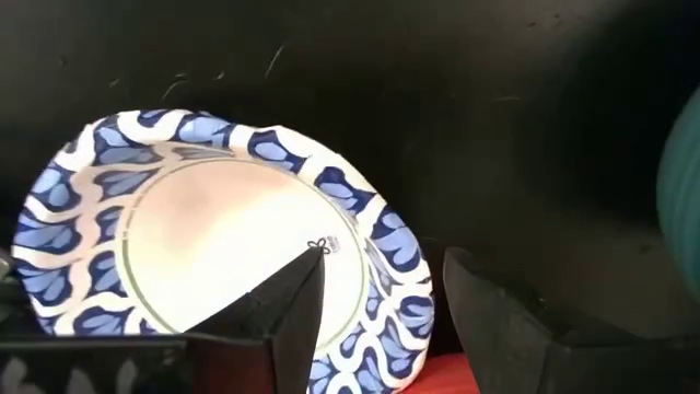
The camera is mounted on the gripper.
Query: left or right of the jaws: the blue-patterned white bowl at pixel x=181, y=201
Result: From what I can see, left.
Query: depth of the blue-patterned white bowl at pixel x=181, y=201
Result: Close to 6.8 inches.
